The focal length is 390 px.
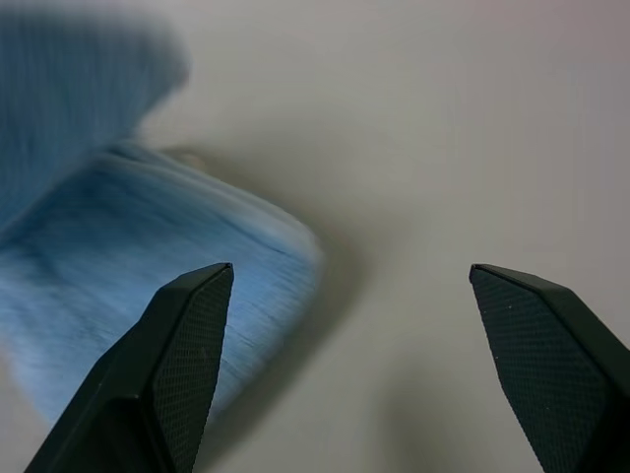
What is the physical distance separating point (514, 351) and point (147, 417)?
72 millimetres

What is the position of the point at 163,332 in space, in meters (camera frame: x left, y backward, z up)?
(0.025, -0.065, -0.016)

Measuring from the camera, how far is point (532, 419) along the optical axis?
74mm

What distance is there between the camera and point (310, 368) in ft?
0.493

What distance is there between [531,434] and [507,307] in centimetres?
2.5

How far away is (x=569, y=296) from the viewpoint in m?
0.073

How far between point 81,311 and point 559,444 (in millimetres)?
158

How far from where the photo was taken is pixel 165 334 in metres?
0.065

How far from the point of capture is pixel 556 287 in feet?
0.248

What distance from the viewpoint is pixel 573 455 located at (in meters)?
0.064

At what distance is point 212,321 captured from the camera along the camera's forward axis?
3.34 inches

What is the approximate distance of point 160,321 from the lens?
68mm

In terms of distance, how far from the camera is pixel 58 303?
15.2 cm

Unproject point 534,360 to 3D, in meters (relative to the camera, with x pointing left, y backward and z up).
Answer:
(-0.043, -0.074, -0.024)

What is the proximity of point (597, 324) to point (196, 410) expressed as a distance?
0.241ft

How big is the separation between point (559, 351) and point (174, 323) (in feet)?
0.221

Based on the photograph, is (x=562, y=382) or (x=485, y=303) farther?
(x=485, y=303)

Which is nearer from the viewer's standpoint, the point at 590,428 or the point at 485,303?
the point at 590,428

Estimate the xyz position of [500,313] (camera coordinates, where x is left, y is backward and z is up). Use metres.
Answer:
(-0.043, -0.088, -0.018)
